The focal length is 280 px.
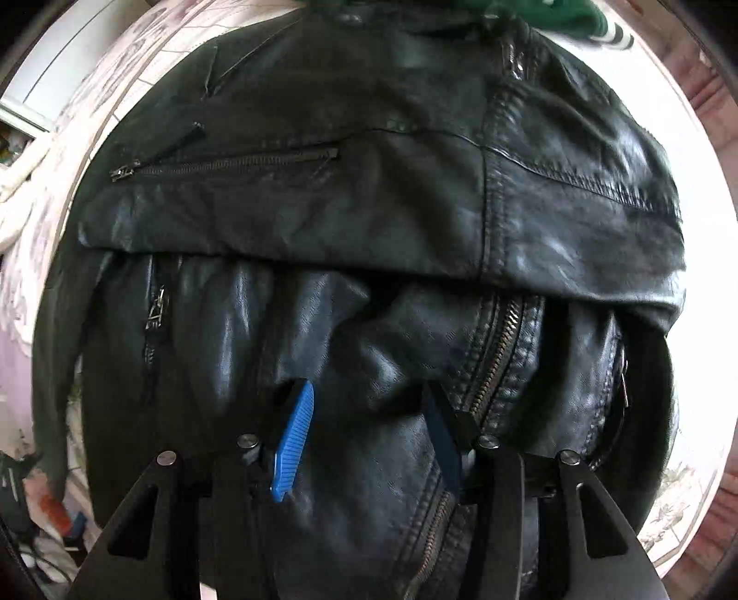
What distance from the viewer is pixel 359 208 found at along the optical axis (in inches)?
4.59

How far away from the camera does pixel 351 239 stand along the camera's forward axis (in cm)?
11.6

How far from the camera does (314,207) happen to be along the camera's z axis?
0.119m

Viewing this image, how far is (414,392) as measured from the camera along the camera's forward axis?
0.114m

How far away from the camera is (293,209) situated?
120mm
